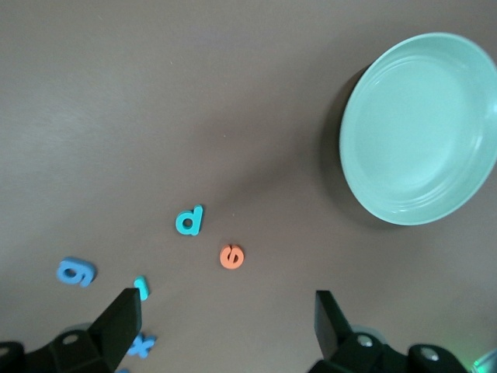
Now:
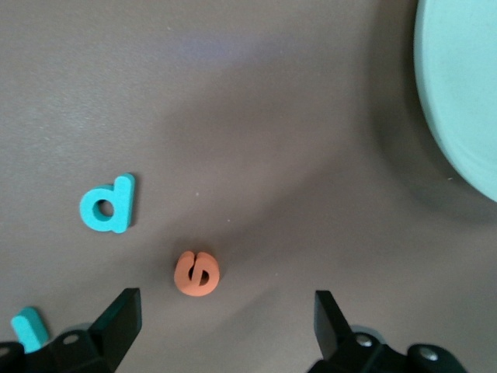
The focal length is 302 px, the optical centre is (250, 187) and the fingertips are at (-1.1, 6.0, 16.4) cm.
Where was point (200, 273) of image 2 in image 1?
[233, 256]
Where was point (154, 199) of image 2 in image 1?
[211, 217]
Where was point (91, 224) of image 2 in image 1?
[180, 231]
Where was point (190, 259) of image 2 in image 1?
[228, 248]
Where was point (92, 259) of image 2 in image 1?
[178, 250]
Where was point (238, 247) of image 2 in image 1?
[253, 242]
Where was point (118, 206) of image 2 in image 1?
[195, 221]
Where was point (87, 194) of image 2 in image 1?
[180, 216]
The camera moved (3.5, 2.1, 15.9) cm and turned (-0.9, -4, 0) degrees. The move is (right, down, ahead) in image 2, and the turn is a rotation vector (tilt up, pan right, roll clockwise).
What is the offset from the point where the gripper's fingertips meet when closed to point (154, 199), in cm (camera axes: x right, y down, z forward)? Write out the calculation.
Match in image 1: (211, 217)
Lens distortion: small
With the camera's turn undone = (211, 217) rotated by (0.9, 4, 0) degrees = (232, 212)
Disparity in x = 232 - 154 = 78 px
Pixels from centre = 232 - 250 = -18 px
Depth = (focal length * move right - pixels from centre * move ahead) / disparity = (302 * 3.5 - (-18) * 15.9) / 78 = (1057 - (-286.2)) / 78 = 1343.2 / 78 = 17.2 cm
Right of the camera = (x - centre x) * depth / focal length = (154 - 250) * 17.2 / 302 = -5.5 cm
Down from the camera = (y - centre y) * depth / focal length = (199 - 187) * 17.2 / 302 = 0.7 cm
From the fingertips = (right, down, depth) - fingertips = (-5.5, 0.7, 17.2) - (-1.1, 6.0, 16.4) = (-4.4, -5.3, 0.8) cm
If I closed now, would that point be between the fingertips? no
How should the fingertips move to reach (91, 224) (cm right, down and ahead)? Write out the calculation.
Match in image 1: (180, 231)
Lens distortion: small
With the camera's turn undone = (180, 231) rotated by (0.9, 4, 0) degrees = (202, 226)
Disparity in x = 202 - 91 = 111 px
Pixels from centre = 202 - 250 = -48 px
Depth = (focal length * move right - pixels from centre * move ahead) / disparity = (302 * 3.5 - (-48) * 15.9) / 111 = (1057 - (-763.2)) / 111 = 1820.2 / 111 = 16.4 cm
Right of the camera = (x - centre x) * depth / focal length = (91 - 250) * 16.4 / 302 = -8.6 cm
Down from the camera = (y - centre y) * depth / focal length = (224 - 187) * 16.4 / 302 = 2.0 cm
From the fingertips = (right, down, depth) - fingertips = (-8.6, 2.0, 16.4) - (-1.1, 6.0, 16.4) = (-7.5, -4.0, 0.0) cm
If I closed now, would that point be between the fingertips? no
